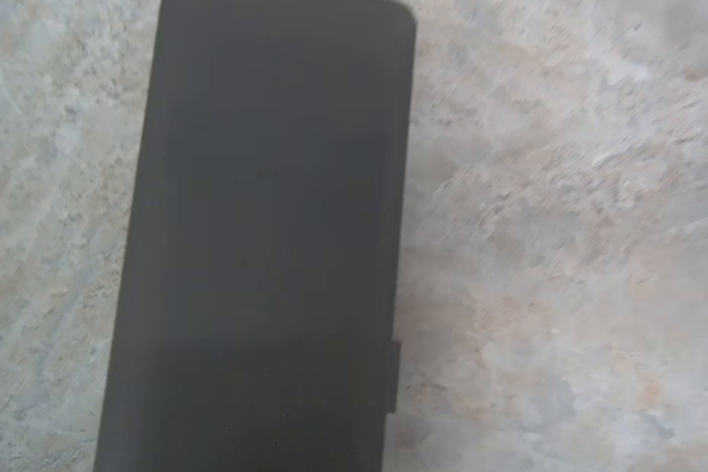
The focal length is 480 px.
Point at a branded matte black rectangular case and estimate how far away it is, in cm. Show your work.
Pixel: (253, 370)
Endpoints: (118, 305), (391, 337)
Span in the image = √((391 - 118)² + (337 - 305)²) = 275 px
True span ≈ 6.8 cm
Depth = focal length · true span / span in the image = 480 · 6.8 / 275 = 11.9 cm
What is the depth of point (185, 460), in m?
0.11
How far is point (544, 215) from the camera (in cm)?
16.2
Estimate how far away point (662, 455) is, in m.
0.16
